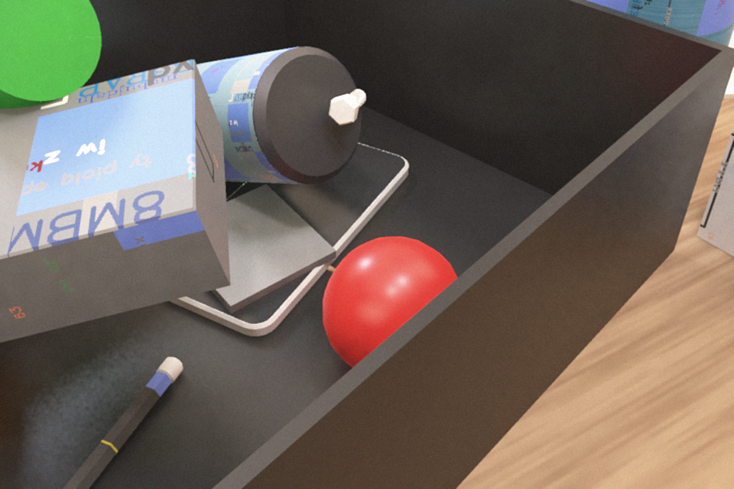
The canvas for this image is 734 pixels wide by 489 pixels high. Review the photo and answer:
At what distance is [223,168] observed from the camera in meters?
0.32

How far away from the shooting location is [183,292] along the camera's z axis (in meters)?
0.28

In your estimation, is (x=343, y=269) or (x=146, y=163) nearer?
(x=146, y=163)

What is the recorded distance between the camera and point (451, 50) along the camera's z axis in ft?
1.54

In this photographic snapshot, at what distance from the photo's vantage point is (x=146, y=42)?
1.578ft

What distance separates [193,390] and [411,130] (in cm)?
23.6

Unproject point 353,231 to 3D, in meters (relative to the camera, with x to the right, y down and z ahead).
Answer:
(-0.007, -0.007, 0.442)

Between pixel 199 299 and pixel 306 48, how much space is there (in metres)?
0.13

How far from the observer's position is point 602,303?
37.8 centimetres

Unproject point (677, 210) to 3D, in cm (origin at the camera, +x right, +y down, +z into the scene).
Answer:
(15.6, -1.7, 40.8)

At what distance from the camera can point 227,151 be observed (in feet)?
1.32

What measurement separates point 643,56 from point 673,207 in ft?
0.24

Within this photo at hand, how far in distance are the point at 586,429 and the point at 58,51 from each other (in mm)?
268

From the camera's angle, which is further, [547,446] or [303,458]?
[547,446]

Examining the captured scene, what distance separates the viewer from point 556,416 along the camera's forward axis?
0.36 meters

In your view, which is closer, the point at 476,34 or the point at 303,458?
the point at 303,458

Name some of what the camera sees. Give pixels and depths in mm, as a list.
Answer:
- can (281, 115): 379 mm
- bolt (346, 107): 381 mm

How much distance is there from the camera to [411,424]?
265 millimetres
